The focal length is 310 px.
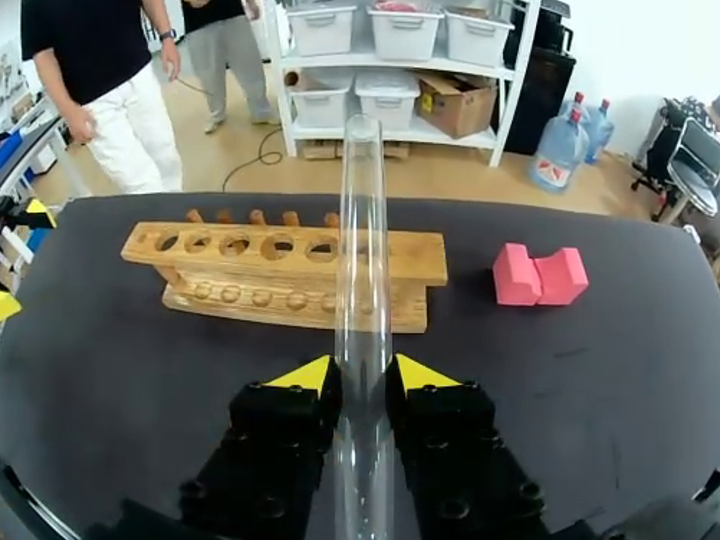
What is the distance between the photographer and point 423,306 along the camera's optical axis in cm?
23.7

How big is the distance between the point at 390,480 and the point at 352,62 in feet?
4.602

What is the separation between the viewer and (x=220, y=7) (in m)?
1.026

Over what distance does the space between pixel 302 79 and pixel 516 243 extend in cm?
129.2

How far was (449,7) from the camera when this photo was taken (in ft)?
3.296

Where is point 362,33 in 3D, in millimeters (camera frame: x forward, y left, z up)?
(1177, -1, 1172)

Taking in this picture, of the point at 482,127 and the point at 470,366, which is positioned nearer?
the point at 470,366

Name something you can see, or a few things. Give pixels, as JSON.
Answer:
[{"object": "clear glass test tube", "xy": [360, 216]}, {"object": "drilled wooden rack", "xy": [292, 277]}]

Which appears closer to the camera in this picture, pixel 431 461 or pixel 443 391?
pixel 431 461

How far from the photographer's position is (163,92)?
2452 mm

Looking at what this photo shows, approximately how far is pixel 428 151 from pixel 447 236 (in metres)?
1.462

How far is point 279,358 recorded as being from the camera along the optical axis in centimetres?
23.0

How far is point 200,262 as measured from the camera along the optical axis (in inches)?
7.11

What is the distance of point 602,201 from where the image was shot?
1.382 meters

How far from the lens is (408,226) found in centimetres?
30.3

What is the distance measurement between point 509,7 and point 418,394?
76.21 inches

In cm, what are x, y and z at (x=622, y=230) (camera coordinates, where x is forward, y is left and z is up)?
(30.0, -36.2, 4.7)

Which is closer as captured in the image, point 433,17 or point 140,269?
point 140,269
